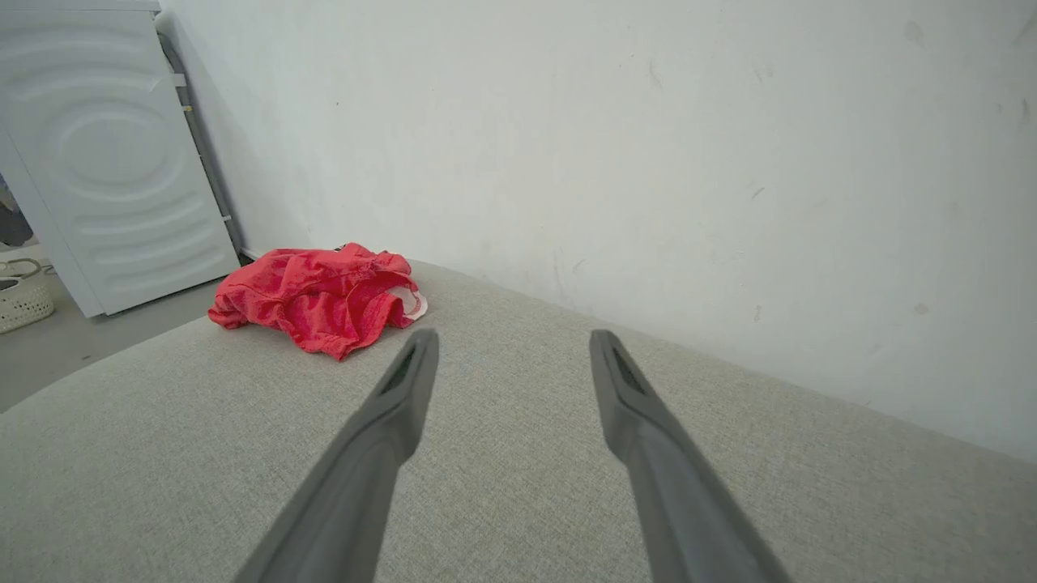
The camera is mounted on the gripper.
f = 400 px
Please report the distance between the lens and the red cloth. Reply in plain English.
The estimated depth of the red cloth from the camera is 38.1cm.

